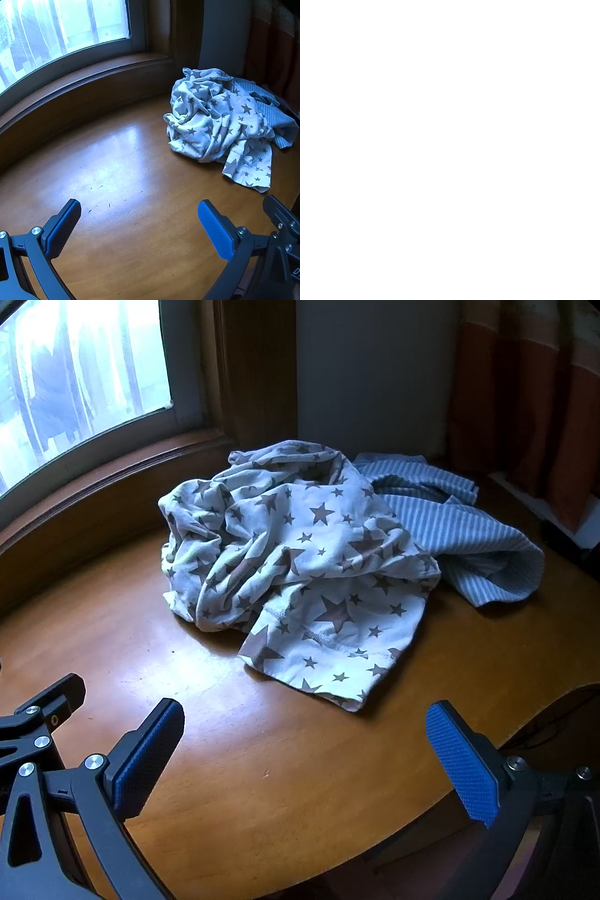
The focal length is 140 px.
distance camera the wooden sill at pixel x=79, y=81
Report lengths in metres. A rough figure will do. Answer in a sentence.
It's 0.24 metres away.
How far away does pixel x=250, y=132 sit from the point where this was shot, in metres? A rough figure will do. Tell me briefly.
Roughly 0.20 metres.
Range to pixel x=128, y=259, in metres? A rough figure will do. Answer in a sentence.
I'd estimate 0.15 metres.
Let me check the distance from the wooden sill at pixel x=79, y=81 to pixel x=250, y=132. Report lengths in metres. A rough figure will do. Tell me briefly.
Looks like 0.34 metres.
Looking at this photo, what's the depth of pixel x=138, y=195, in metres? A rough figure will do. Tell me briefly.
0.21 metres or so.
Estimate the real-world distance between pixel x=205, y=166 and pixel x=138, y=195. Report lengths in metres. A rough figure will do. Tell me briefly.
Roughly 0.13 metres in a straight line.
distance pixel x=183, y=92 and pixel x=106, y=269
Report lengths in metres. A rough figure will do. Tell me briefly.
roughly 0.29 metres
